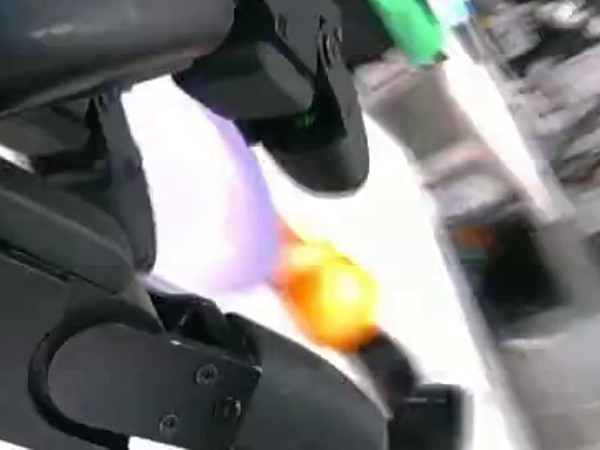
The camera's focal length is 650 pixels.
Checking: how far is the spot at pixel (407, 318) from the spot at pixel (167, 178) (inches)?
About 13in.

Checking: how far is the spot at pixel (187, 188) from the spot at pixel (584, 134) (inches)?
About 81in.

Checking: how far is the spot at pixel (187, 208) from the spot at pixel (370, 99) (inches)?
About 29in.

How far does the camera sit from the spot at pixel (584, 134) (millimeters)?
About 2194mm.

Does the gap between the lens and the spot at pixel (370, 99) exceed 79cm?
Yes.

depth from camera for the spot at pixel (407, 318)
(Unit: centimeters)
About 65cm.

